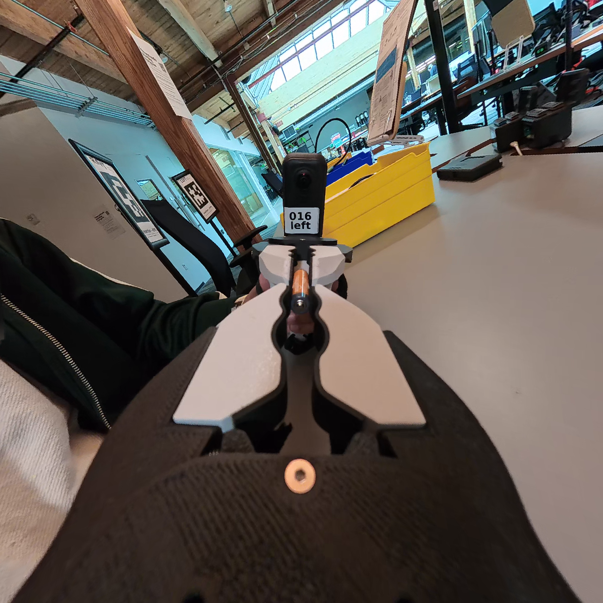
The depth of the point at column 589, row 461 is 0.122 metres.
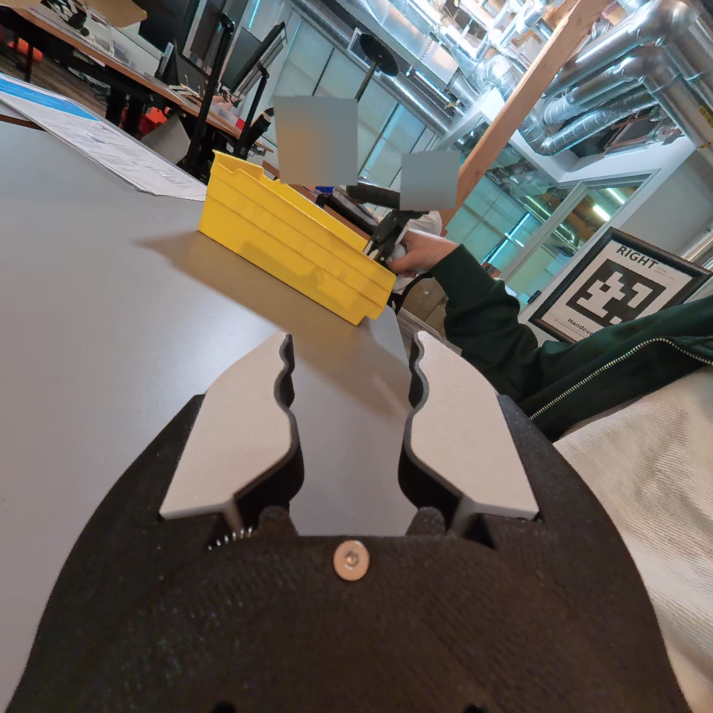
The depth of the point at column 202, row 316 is 0.267 metres.
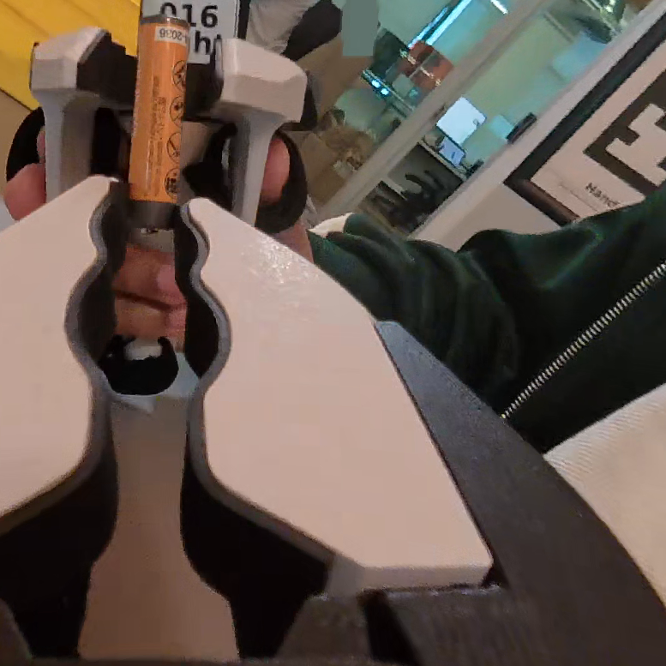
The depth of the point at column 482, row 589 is 0.071 metres.
